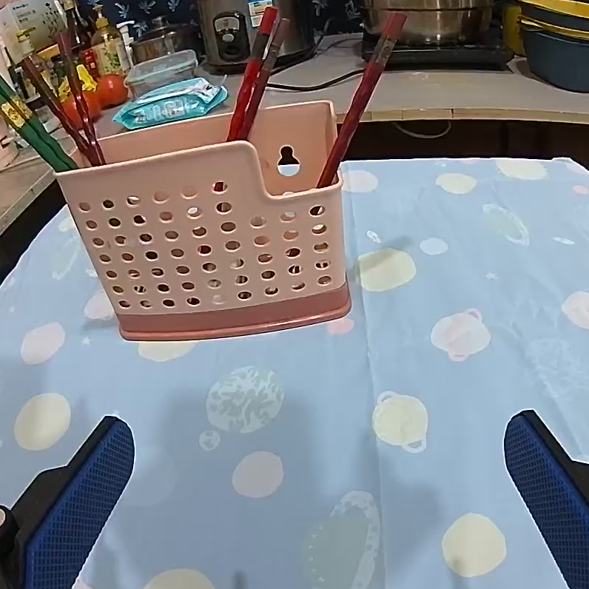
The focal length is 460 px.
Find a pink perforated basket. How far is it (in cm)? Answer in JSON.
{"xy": [209, 237], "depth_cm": 28.8}
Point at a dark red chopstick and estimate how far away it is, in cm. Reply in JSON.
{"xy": [394, 24], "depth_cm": 26.1}
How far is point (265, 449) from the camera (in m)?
0.262
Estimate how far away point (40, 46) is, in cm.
91.2
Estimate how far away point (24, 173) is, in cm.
58.4
